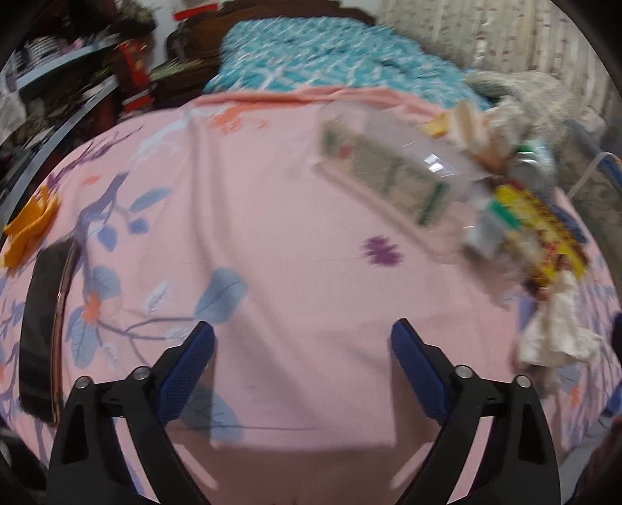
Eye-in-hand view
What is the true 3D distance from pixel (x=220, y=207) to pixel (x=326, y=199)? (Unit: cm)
8.2 cm
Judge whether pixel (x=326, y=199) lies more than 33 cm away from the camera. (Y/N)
N
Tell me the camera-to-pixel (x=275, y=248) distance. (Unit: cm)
15.2 cm
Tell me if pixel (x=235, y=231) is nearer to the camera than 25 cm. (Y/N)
Y
